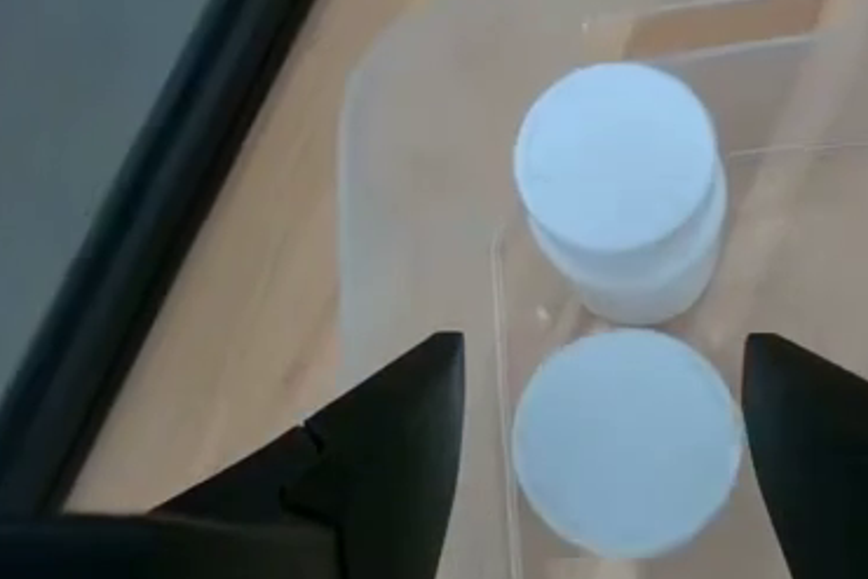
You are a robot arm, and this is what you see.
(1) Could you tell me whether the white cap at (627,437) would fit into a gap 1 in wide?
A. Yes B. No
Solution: B
